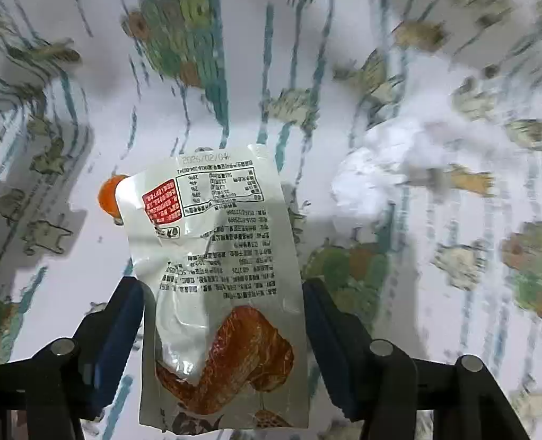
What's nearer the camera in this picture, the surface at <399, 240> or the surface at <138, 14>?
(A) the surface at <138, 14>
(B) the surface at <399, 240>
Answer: A
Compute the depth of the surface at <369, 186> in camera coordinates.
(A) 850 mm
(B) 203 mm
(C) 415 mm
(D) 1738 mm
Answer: B
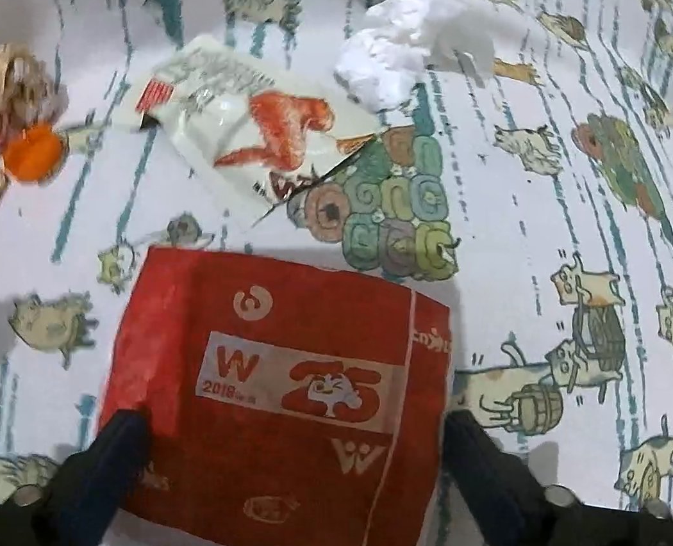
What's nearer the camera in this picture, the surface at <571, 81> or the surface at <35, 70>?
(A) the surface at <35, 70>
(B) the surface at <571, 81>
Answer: A
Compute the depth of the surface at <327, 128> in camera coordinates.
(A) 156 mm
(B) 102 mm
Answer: A
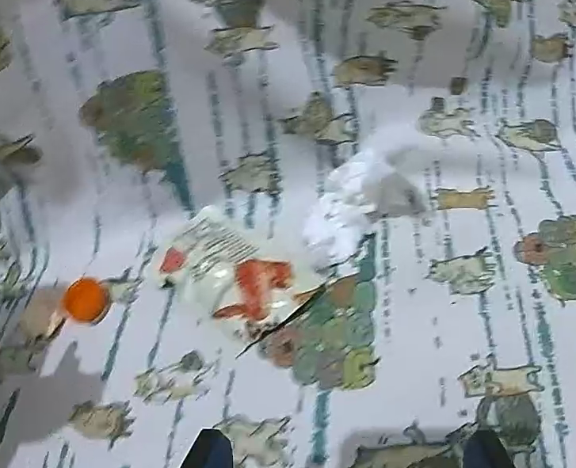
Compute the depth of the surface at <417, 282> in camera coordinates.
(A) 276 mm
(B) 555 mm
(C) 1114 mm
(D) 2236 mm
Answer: A
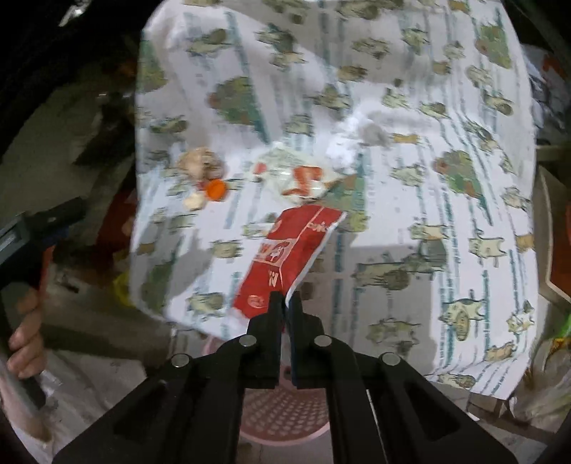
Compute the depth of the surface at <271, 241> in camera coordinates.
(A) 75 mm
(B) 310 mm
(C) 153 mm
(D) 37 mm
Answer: C
